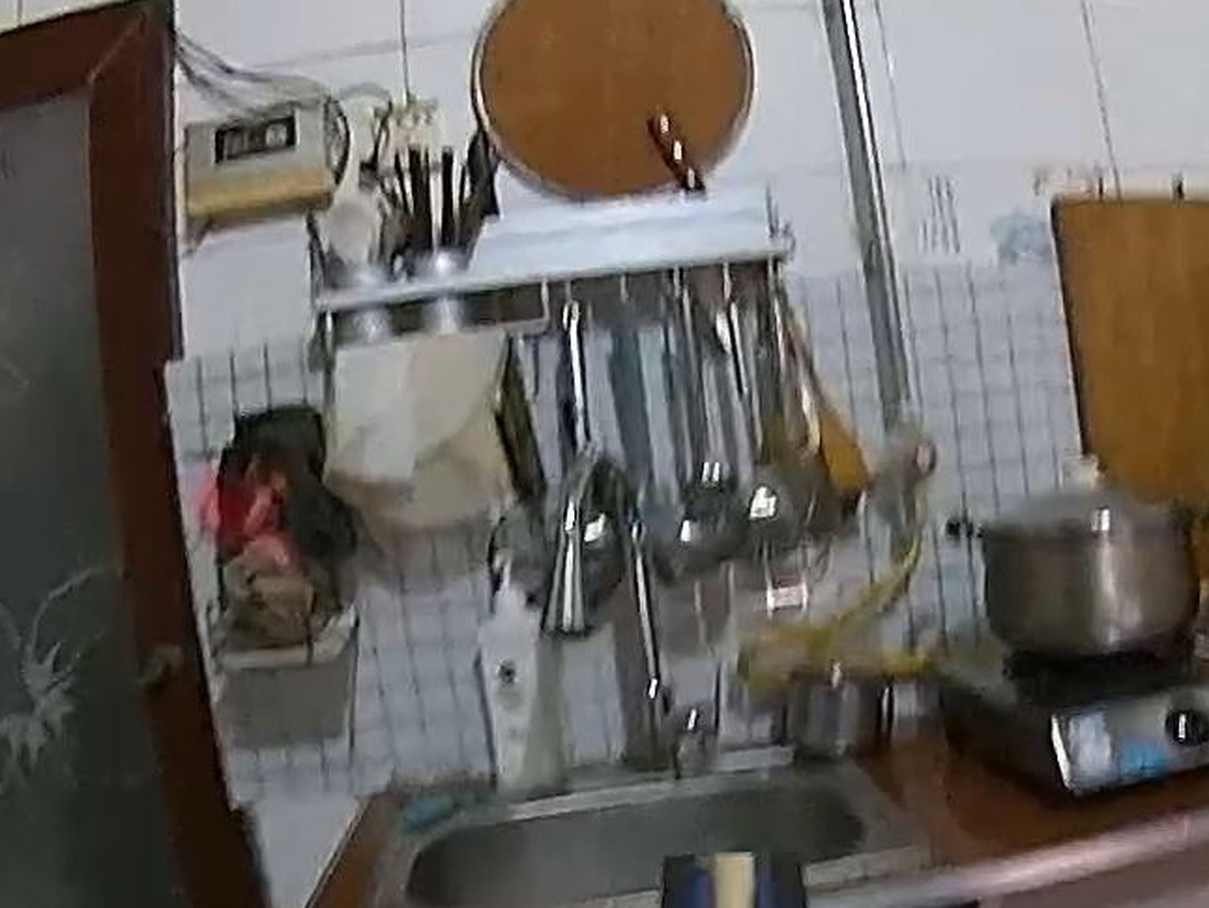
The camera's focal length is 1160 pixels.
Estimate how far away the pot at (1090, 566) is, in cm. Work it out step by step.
True size ≈ 23.3 cm
Edge pixels: (982, 587), (1191, 553)
Size in the image = √((1191 − 982)² + (587 − 553)²) = 212 px
Depth = focal length × true size ÷ size in the image = 1160 × 23.3 ÷ 212 = 127.5 cm
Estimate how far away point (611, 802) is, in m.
1.295
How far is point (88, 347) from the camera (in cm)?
136.2
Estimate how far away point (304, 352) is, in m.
1.391
